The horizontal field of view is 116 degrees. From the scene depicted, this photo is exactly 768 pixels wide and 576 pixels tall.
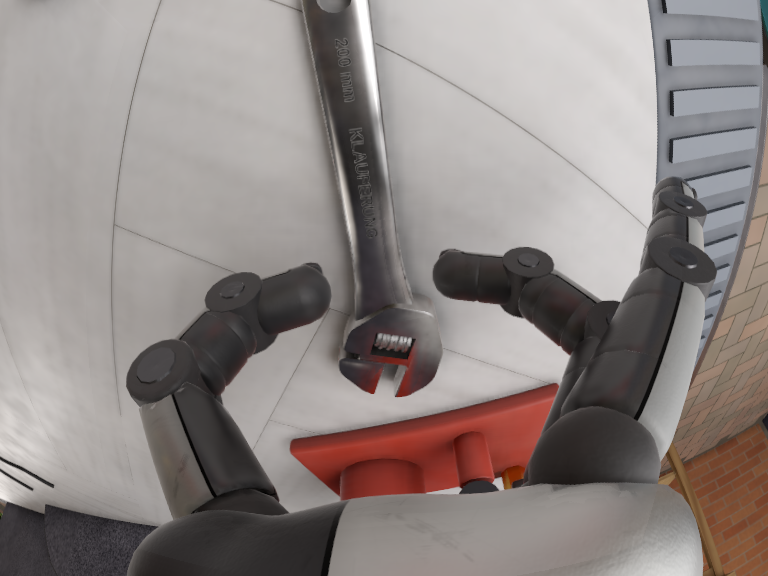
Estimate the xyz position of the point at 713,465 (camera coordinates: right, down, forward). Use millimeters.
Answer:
(2291, 1234, 1727)

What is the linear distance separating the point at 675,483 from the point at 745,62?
284.1cm

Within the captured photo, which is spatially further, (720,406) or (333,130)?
(720,406)

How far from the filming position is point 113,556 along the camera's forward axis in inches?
17.45

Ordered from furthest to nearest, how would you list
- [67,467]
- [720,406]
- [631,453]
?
[720,406] → [67,467] → [631,453]

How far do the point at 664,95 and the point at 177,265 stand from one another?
243 millimetres

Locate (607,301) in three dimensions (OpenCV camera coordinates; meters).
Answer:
(0.059, 0.004, 0.088)

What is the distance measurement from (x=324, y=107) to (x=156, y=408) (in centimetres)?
10.7

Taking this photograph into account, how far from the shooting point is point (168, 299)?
180 millimetres

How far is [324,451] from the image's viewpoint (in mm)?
254

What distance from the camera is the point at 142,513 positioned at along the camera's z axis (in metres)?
0.444

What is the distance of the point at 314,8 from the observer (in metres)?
0.099

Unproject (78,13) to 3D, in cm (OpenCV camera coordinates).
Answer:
(-12.4, -11.1, 8.9)

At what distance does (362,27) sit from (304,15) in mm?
20

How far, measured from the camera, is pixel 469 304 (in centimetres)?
18.9

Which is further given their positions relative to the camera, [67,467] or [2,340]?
[67,467]

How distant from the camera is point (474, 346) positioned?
0.209 metres

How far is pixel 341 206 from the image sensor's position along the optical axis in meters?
0.154

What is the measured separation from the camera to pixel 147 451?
29.4 centimetres

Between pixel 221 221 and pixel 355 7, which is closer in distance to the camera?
pixel 355 7

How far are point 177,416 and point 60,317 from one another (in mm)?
204

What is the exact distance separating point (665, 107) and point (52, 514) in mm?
1168

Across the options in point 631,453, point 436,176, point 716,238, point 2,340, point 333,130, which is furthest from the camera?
point 2,340
